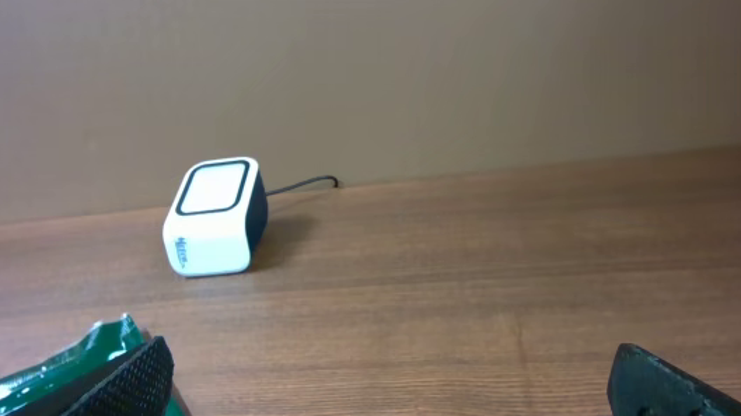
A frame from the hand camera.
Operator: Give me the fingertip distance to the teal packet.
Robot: approx. 38.9 centimeters
